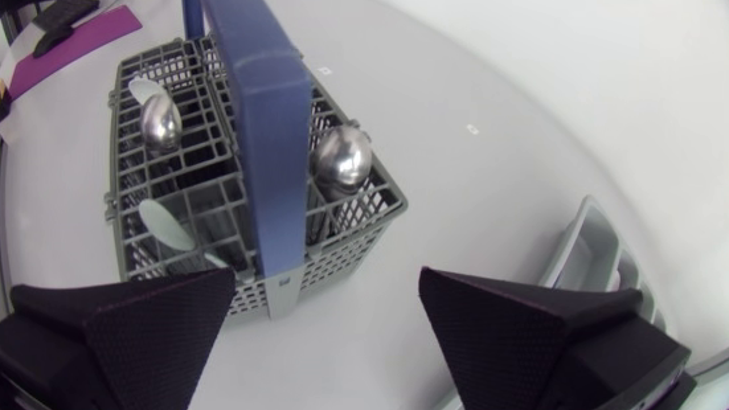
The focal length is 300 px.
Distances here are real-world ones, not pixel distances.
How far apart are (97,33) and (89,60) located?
0.130m

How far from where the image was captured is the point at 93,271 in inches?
7.30

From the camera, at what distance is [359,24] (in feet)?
1.785

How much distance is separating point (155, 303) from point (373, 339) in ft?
0.679

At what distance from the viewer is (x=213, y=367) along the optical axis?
0.184 m

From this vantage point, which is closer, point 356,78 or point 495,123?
point 356,78

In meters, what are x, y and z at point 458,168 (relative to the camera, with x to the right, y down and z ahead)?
(0.119, -0.045, 0.365)

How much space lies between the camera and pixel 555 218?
0.369 metres

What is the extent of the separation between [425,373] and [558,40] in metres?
0.628

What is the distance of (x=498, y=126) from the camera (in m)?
0.451

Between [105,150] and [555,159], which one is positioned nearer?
[105,150]

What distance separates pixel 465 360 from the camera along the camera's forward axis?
0.245ft

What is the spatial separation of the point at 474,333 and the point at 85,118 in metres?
0.475

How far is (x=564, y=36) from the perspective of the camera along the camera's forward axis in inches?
17.15

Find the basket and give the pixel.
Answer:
(238, 173)

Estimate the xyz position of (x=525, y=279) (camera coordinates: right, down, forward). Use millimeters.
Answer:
(185, 84, 300)

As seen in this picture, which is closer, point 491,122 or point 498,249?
point 498,249

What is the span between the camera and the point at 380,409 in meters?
0.199
